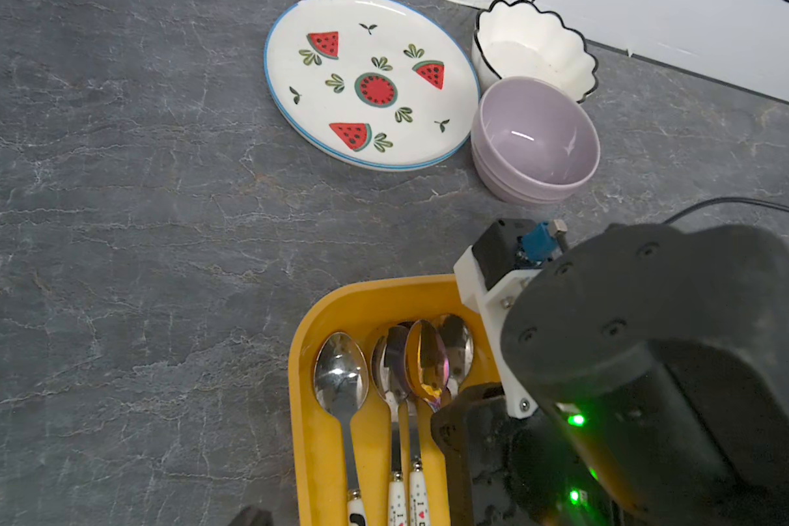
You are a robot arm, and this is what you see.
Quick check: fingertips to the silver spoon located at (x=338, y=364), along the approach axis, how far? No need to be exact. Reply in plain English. For the fingertips to be even with the silver spoon located at (x=338, y=364), the arm must advance 7in.
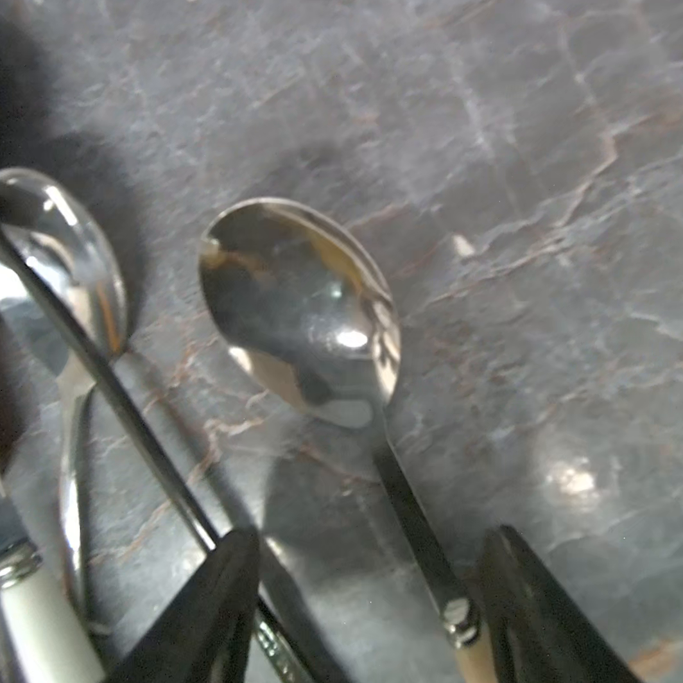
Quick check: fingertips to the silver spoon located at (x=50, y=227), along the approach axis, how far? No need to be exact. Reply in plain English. For the fingertips to be even with the silver spoon located at (x=50, y=227), the arm must advance 1in.
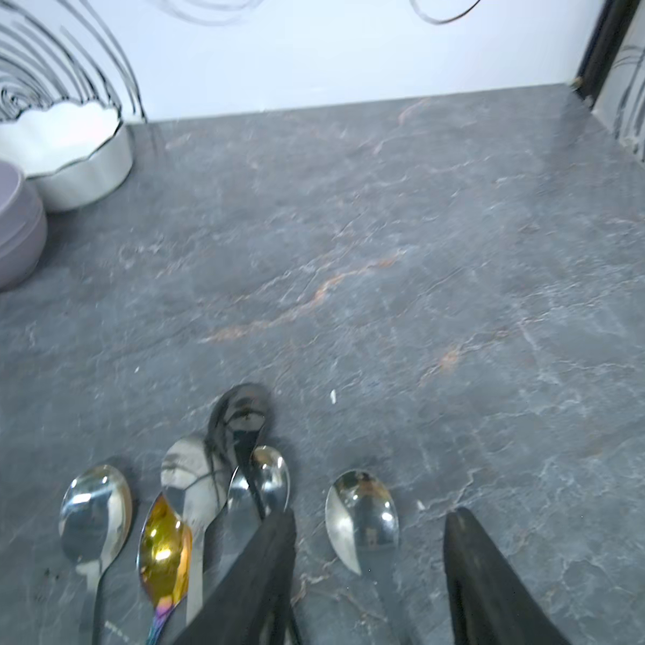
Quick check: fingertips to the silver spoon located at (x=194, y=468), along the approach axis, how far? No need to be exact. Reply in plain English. For the fingertips to be even with the silver spoon located at (x=194, y=468), the arm must advance 4in.
